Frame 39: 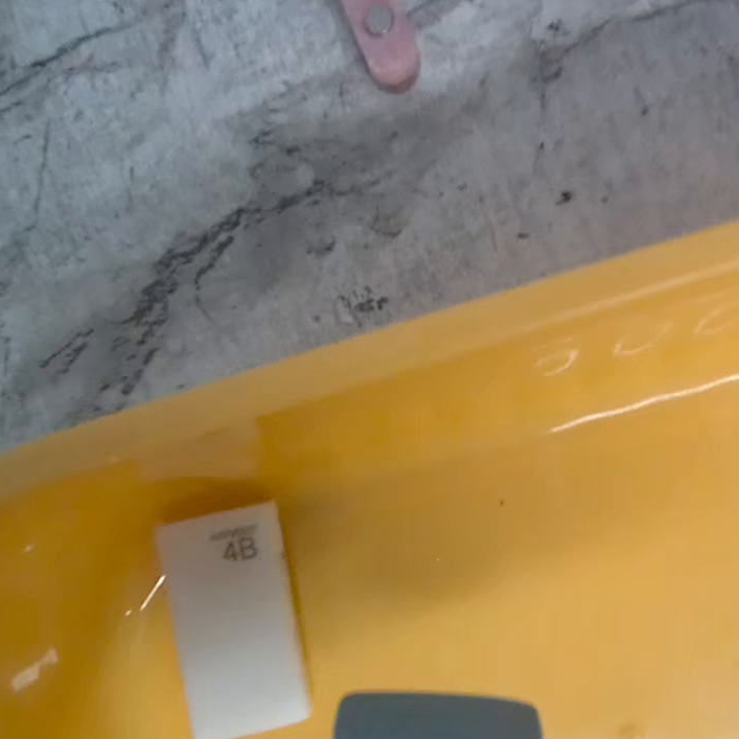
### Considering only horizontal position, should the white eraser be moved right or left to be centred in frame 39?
right

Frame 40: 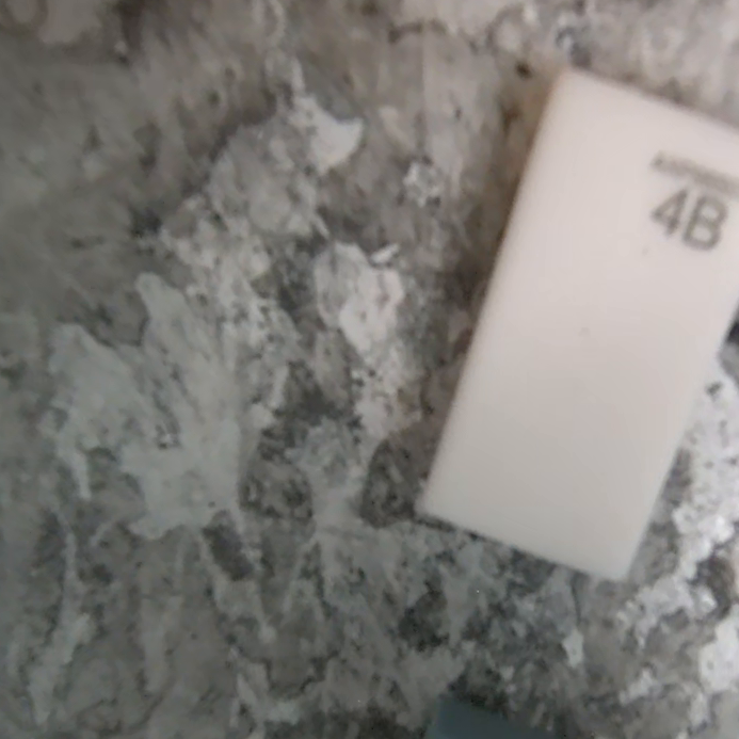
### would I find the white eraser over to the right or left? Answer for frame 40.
right

